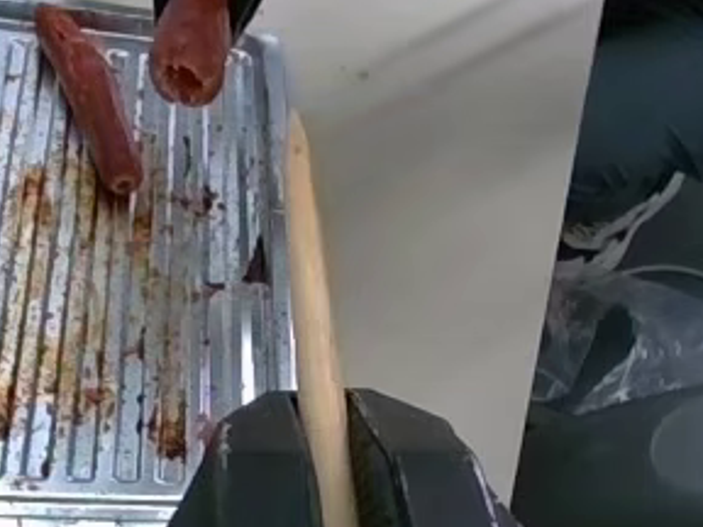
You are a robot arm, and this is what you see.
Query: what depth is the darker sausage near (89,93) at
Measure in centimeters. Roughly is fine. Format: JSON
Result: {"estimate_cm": 33}
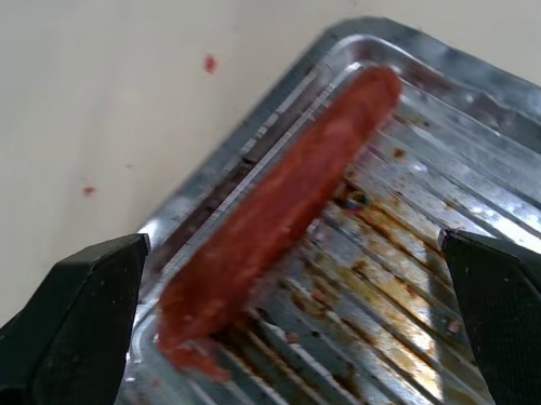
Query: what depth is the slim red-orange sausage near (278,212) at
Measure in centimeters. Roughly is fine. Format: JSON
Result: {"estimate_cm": 12}
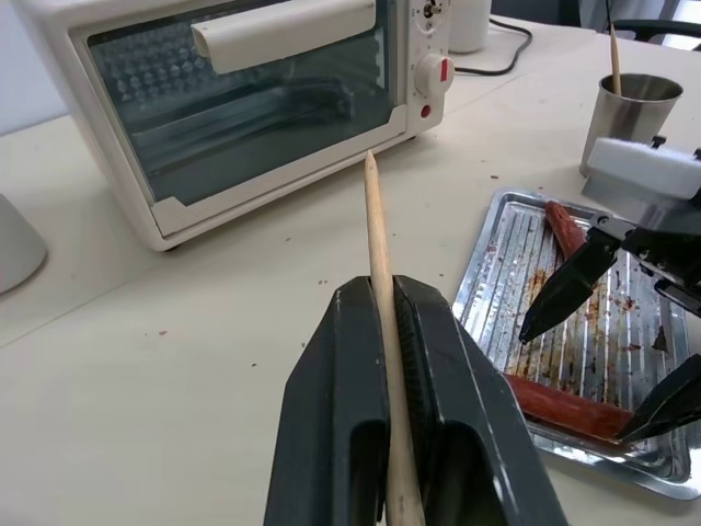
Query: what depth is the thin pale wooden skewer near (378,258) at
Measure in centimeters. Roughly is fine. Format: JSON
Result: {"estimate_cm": 10}
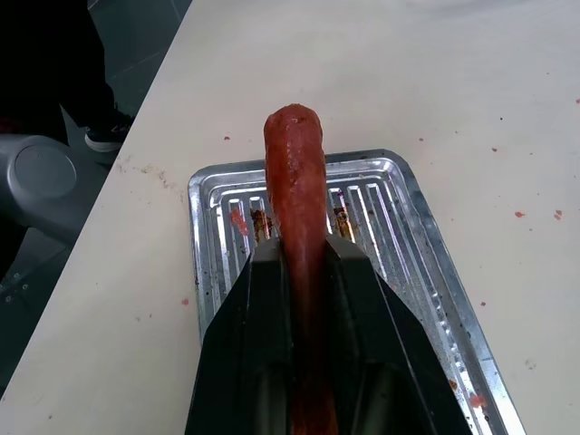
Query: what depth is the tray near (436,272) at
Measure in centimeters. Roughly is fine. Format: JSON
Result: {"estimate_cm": 21}
